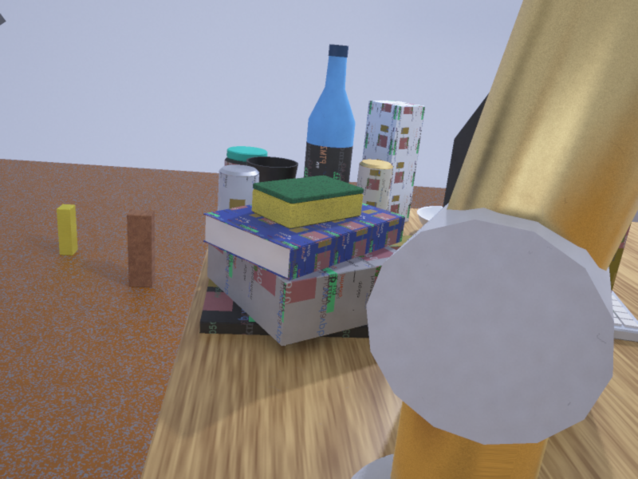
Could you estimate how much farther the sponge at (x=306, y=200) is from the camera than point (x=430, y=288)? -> 0.34 m
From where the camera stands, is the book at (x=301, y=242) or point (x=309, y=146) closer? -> the book at (x=301, y=242)
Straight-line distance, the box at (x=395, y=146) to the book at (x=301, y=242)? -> 0.48 m
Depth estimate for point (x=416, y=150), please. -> 1.00 m
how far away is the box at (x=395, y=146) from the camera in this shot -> 0.96 m
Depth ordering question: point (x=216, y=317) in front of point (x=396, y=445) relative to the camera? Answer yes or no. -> no
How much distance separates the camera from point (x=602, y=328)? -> 0.21 m
